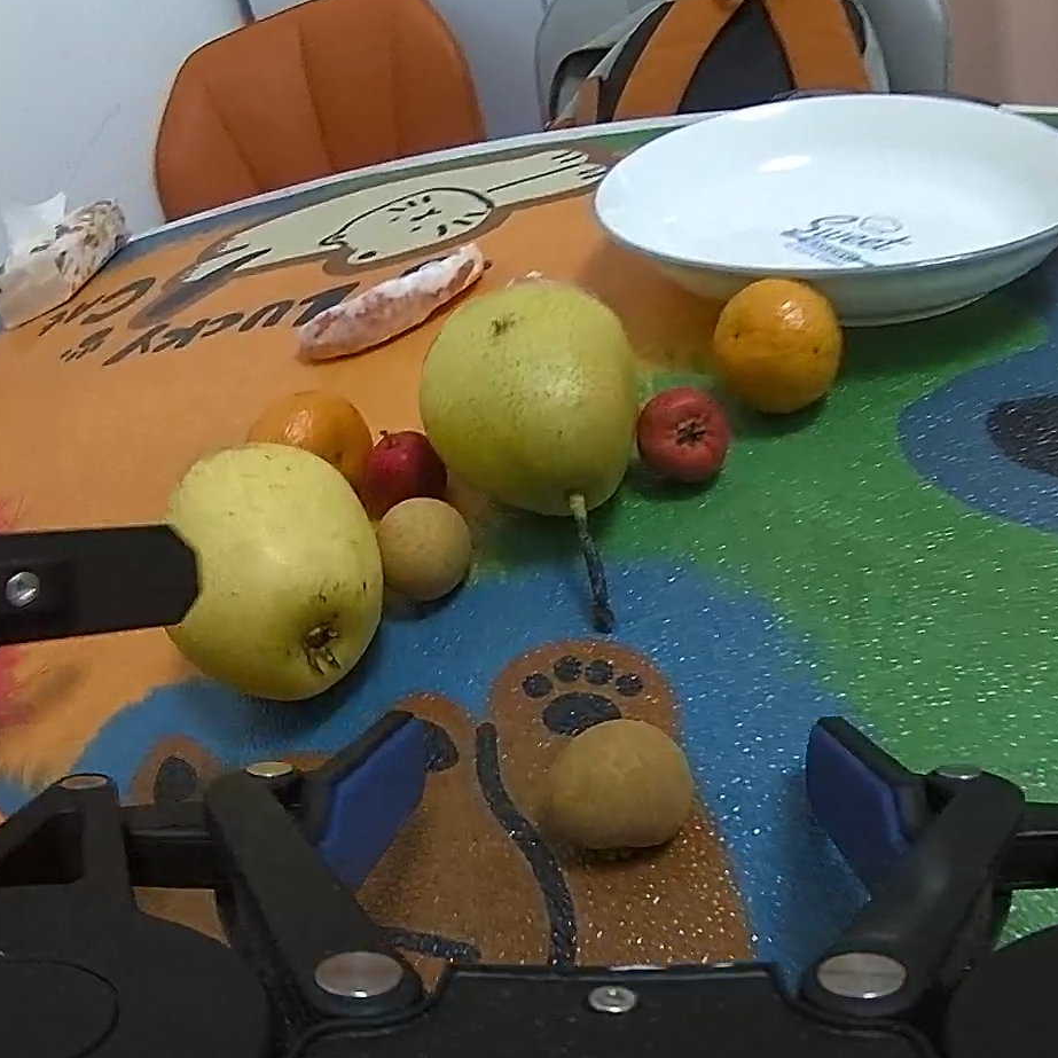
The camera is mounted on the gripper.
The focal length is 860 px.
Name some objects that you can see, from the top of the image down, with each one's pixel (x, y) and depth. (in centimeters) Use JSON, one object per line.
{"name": "orange tangerine", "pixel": [777, 345], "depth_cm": 23.5}
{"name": "yellow-green pear", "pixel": [530, 394], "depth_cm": 21.0}
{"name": "orange tangerine", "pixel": [322, 423], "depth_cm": 25.2}
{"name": "brown longan fruit", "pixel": [425, 543], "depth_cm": 21.8}
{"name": "yellow-green pear", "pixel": [289, 601], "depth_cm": 18.2}
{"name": "brown longan fruit", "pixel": [622, 784], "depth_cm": 15.3}

